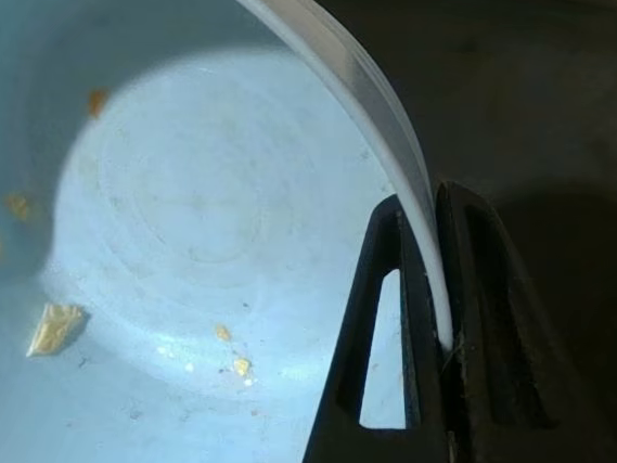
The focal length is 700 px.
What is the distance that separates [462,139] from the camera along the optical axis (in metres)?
0.349

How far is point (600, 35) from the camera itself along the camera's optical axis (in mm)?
337

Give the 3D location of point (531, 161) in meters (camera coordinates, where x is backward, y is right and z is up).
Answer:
(-0.329, 0.108, 0.034)

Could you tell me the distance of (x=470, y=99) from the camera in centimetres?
35.6

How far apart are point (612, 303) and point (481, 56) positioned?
148 millimetres

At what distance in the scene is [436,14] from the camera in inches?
15.08

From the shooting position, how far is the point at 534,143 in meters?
0.332

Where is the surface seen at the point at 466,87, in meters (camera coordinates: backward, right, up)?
(-0.359, 0.083, 0.075)

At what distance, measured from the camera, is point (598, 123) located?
1.055 ft

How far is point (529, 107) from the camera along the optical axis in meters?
0.339

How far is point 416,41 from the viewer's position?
0.383m

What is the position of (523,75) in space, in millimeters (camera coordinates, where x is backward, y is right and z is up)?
(-348, 110, 80)

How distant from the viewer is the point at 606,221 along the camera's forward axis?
304 millimetres
